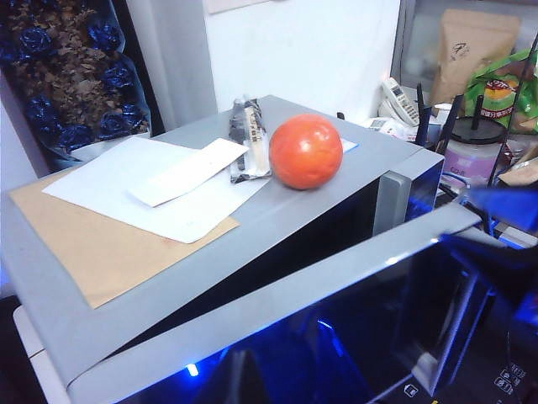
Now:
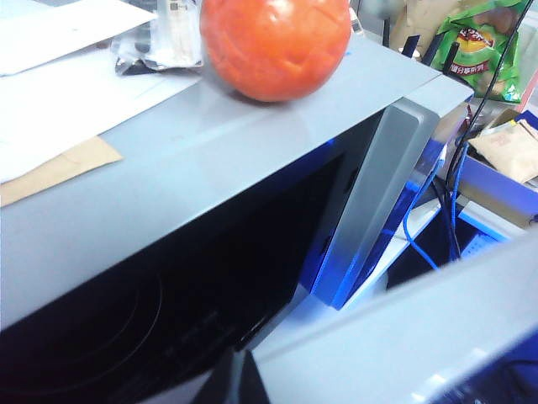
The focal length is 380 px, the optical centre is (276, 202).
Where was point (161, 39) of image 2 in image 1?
[250, 161]
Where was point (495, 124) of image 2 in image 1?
[530, 158]
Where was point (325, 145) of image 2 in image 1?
[339, 205]
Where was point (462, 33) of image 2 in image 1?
[489, 84]
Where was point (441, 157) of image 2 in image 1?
[464, 194]
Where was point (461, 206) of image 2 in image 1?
[500, 232]
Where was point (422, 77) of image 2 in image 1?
[406, 153]
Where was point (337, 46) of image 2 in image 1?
[334, 162]
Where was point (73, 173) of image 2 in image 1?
[222, 233]
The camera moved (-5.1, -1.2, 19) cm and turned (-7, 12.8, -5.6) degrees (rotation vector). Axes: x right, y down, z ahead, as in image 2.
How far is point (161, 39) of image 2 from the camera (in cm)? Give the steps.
Same point in image 1: (250, 161)
Lens distortion: small
Without the rotation = (250, 161) rotated by (7, -12.8, 5.6) degrees = (167, 103)
Shift in y = 103 - 39 = 64 px
Pixels from centre = 103 - 202 = -99 px
Depth = (focal length * move down - pixels from centre * move ahead) / shift = (380 * (-1.2) - (-99) * 19) / 64 = (-456 - (-1881)) / 64 = 1425 / 64 = 22.3 cm
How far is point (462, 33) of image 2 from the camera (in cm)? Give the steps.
Same point in image 1: (489, 84)
Lens distortion: small
Without the rotation = (489, 84) rotated by (7, -12.8, 5.6) degrees = (406, 62)
Shift in x = 406 - 462 = -56 px
Pixels from centre = 406 - 276 = 130 px
Depth = (focal length * move right - pixels from centre * move ahead) / shift = (380 * (-5.1) - 130 * 19) / (-56) = (-1938 - 2470) / (-56) = -4408 / (-56) = 78.7 cm
